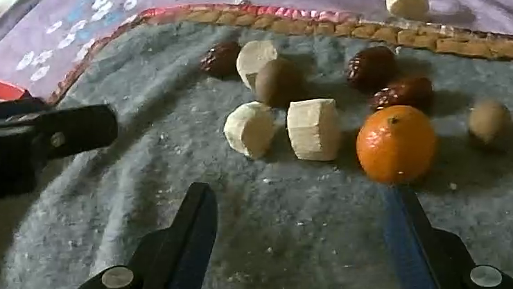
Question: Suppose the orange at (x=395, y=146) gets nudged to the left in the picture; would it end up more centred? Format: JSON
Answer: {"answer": "yes"}

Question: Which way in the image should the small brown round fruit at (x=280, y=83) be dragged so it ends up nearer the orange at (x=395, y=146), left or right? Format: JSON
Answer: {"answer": "right"}

